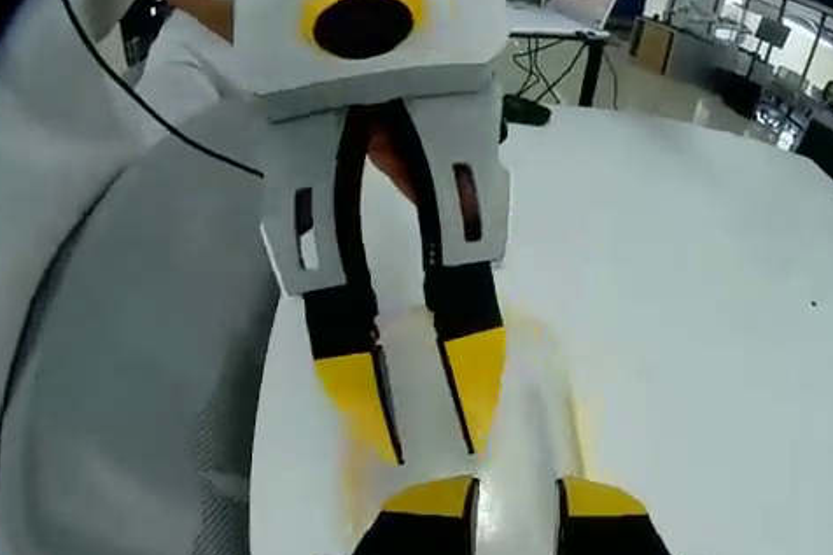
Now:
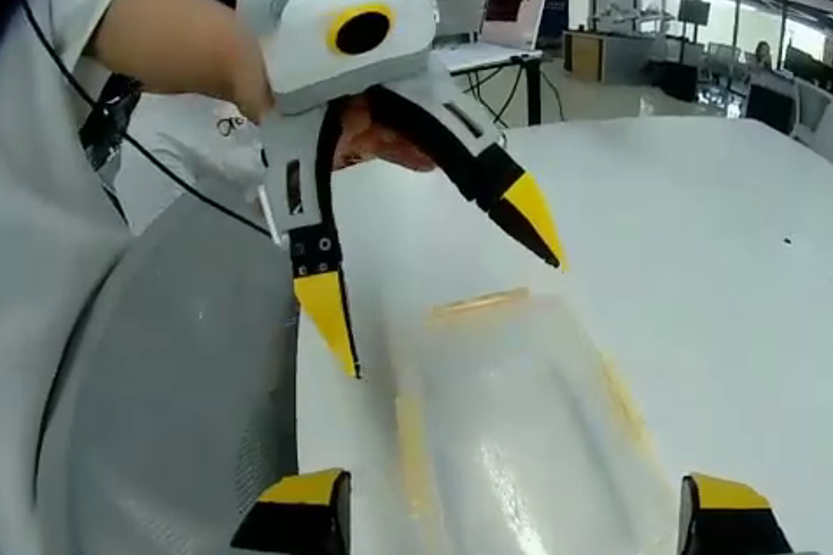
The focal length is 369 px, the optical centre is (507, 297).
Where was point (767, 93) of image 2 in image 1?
[825, 132]
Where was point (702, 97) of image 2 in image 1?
[760, 116]
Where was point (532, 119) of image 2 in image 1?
[584, 99]
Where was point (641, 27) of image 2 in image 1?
[716, 32]
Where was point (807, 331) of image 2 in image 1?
[805, 414]
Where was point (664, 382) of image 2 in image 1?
[643, 437]
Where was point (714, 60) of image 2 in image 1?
[781, 84]
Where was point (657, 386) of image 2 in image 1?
[635, 440]
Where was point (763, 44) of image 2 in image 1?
out of view
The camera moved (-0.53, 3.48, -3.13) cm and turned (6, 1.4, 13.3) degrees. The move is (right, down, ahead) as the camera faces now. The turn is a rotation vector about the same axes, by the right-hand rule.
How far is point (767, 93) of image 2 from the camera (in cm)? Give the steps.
Same point in image 1: (825, 132)
Lens distortion: too large to triangulate
Estimated depth ≈ 282.2 cm
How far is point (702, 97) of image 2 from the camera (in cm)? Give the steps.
Same point in image 1: (760, 116)
Lens distortion: too large to triangulate
Estimated depth ≈ 393.7 cm
